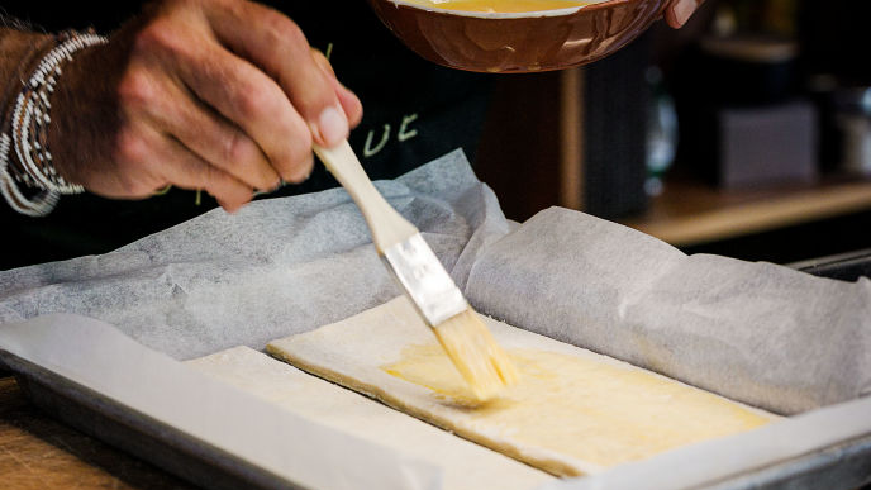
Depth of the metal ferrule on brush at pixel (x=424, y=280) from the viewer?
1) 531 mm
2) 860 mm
2)
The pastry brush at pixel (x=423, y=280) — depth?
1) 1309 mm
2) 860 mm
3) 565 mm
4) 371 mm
2)
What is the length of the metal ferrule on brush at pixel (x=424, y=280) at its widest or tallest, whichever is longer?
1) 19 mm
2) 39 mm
2)
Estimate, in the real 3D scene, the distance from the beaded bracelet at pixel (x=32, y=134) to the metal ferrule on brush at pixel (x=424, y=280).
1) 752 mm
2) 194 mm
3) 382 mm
2)
